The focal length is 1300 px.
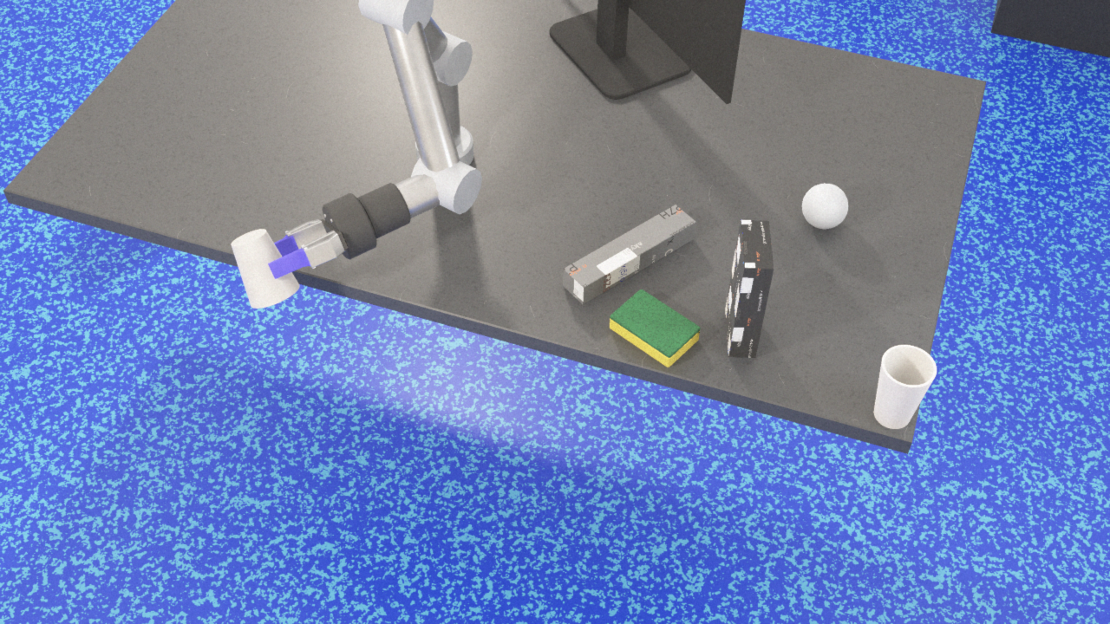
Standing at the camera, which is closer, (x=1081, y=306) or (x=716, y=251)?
(x=716, y=251)

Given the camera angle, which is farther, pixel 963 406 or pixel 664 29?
pixel 963 406

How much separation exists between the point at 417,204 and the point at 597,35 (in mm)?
581

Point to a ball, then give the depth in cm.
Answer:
(825, 206), 187.4 cm

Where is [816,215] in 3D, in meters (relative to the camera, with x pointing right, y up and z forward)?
(0.380, 0.140, 1.882)

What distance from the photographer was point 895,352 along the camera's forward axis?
1.648 metres

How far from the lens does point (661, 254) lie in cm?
187.2

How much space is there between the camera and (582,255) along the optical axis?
1.882 m

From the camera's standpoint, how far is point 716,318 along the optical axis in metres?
1.806

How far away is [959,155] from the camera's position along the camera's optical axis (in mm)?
2032

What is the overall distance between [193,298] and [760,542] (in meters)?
1.317

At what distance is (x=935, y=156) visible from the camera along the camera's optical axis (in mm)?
2030

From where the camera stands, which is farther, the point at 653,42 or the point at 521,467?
the point at 521,467

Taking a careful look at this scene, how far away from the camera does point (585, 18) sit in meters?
2.234

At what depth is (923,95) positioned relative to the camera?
6.973 ft

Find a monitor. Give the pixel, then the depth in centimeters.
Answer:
(643, 55), 217.1 centimeters

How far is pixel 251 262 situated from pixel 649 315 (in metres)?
0.537

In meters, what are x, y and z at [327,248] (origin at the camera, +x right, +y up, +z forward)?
(-0.296, 0.083, 1.686)

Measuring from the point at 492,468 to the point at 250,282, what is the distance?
3.107 feet
